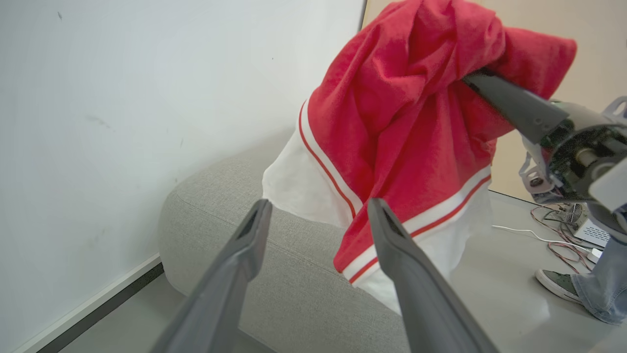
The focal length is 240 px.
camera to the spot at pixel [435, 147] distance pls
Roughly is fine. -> About 6 in.
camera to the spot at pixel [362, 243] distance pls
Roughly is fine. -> About 7 in.
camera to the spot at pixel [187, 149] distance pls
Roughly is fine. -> About 24 in.
